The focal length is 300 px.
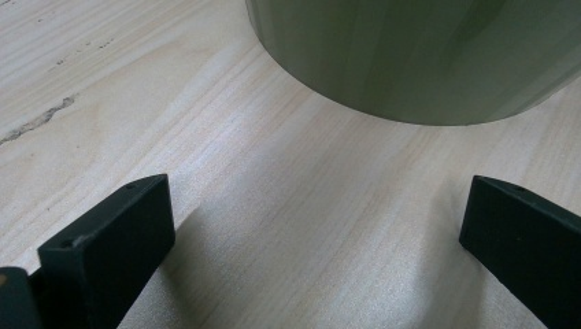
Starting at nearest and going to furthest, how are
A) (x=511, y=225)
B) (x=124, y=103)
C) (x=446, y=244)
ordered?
(x=511, y=225) → (x=446, y=244) → (x=124, y=103)

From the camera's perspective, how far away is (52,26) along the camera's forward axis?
14.2 cm

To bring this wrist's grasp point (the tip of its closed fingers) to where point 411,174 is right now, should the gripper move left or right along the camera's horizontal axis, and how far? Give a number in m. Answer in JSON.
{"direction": "right", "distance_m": 0.034}

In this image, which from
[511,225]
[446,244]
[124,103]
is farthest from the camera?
[124,103]

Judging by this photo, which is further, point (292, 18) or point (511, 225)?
point (292, 18)

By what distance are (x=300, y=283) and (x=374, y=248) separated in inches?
1.02

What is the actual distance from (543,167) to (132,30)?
0.600 ft

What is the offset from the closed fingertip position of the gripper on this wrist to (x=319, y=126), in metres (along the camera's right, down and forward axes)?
(0.002, -0.022, 0.002)

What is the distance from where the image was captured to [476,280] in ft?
0.298

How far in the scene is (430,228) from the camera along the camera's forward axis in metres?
0.098

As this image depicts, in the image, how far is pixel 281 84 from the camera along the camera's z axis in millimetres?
125

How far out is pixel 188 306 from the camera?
0.287 feet

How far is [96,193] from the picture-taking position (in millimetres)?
103

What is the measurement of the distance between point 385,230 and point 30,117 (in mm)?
143

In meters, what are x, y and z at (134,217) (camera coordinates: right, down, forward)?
(-0.036, 0.012, 0.068)

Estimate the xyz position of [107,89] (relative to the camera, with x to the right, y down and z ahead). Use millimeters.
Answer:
(-77, -32, 124)

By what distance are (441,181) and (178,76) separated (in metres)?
0.113

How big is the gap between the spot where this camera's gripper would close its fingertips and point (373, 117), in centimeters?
3.5

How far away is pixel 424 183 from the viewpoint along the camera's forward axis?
0.345ft

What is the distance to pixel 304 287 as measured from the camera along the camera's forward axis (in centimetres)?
9.0

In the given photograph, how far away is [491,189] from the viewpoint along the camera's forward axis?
2.95 inches

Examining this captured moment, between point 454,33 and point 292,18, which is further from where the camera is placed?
point 292,18

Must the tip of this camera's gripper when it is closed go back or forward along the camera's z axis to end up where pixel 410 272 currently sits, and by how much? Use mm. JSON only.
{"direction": "back", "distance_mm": 22}

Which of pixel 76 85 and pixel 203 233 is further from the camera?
pixel 76 85

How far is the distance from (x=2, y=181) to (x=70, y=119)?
3.1cm

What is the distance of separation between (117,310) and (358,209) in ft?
0.239

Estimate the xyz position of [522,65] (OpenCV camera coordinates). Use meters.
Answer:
(0.068, -0.029, 0.087)
